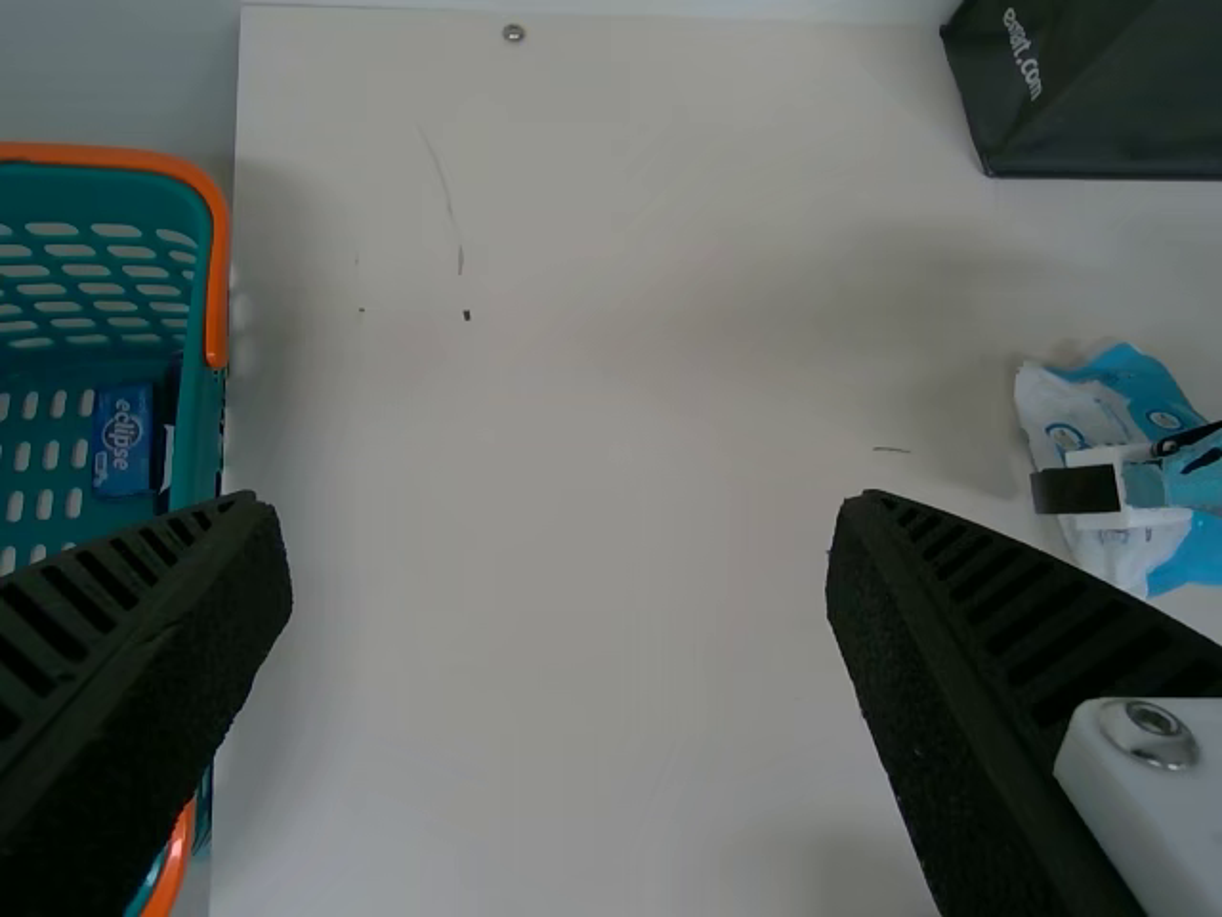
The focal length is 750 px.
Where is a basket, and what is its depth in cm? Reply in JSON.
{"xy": [111, 234], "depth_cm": 41.5}
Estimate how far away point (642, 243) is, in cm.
45.3
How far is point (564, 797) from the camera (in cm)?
35.3
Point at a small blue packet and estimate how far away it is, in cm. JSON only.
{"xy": [121, 444], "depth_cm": 48.1}
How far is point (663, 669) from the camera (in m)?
0.377
